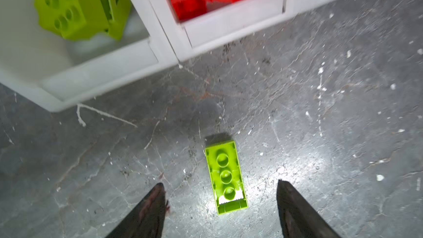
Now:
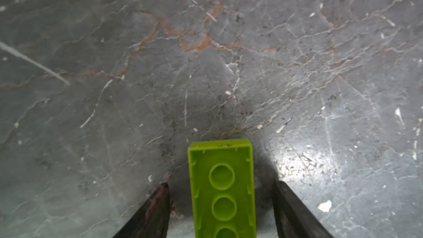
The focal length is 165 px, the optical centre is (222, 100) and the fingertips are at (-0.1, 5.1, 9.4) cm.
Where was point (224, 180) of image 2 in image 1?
[224, 162]
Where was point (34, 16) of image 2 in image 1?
[117, 94]
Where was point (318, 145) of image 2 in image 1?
[270, 137]
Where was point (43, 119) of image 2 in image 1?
[124, 147]
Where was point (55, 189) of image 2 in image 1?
[132, 187]
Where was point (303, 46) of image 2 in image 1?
[254, 89]
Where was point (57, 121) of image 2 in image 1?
[131, 148]
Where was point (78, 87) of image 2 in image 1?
[142, 127]
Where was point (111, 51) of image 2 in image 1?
[158, 106]
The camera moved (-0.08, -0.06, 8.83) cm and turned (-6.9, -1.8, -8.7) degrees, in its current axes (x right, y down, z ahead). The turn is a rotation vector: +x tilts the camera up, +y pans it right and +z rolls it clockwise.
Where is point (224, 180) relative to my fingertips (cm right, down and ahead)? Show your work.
Match in image 1: (224, 162)
Lens distortion: small
With the camera's turn undone = (224, 162) rotated by (6.9, 1.8, 8.7) degrees = (221, 140)
Parallax in y = 140 - 180 = -40 px
Pixels from centre = 140 - 100 = 40 px
Depth = (focal length × move down - pixels from centre × move ahead) / parallax = (165 × (-0.06) - 40 × 8.83) / (-40) = (-9.9 - 353.2) / (-40) = -363.1 / (-40) = 9.1 cm
Right of the camera ≈ 0.1 cm
Down from the camera ≈ 4.1 cm
Offset = (right, down, depth) - fingertips = (0.1, 4.1, 9.1) - (-0.1, 5.1, 9.4) = (0.2, -1.0, -0.3) cm
Between the fingers? maybe
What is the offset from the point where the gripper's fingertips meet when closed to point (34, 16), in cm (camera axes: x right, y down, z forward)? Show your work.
Match in image 1: (117, 94)
Lens distortion: small
With the camera's turn undone = (117, 94) rotated by (6.9, 1.8, 8.7) degrees = (126, 59)
Parallax in x = 126 - 34 = 92 px
Pixels from centre = 126 - 222 = -96 px
Depth = (focal length × move right - pixels from centre × move ahead) / parallax = (165 × (-0.08) - (-96) × 8.83) / 92 = (-13.2 - (-847.68)) / 92 = 834.48 / 92 = 9.1 cm
Right of the camera ≈ -10.4 cm
Down from the camera ≈ -4.3 cm
Offset = (right, down, depth) - fingertips = (-10.4, -4.3, 9.1) - (-0.1, 5.1, 9.4) = (-10.3, -9.4, -0.3) cm
Between the fingers? no
